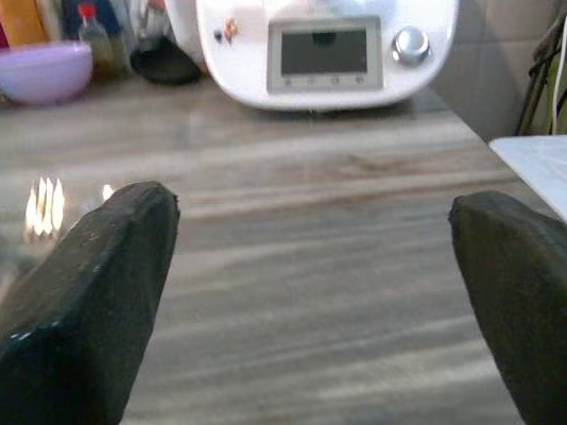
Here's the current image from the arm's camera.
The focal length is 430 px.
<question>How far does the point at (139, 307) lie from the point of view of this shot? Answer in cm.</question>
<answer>About 7.9cm from the camera.</answer>
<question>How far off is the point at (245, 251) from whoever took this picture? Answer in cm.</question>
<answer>It's 26.6cm away.</answer>
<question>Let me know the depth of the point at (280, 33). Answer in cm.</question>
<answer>About 46.5cm from the camera.</answer>
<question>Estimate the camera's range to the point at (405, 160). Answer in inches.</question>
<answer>It's roughly 14.2in from the lens.</answer>
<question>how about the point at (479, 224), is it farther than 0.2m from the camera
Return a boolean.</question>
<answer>False</answer>
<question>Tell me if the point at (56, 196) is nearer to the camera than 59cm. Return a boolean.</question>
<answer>True</answer>
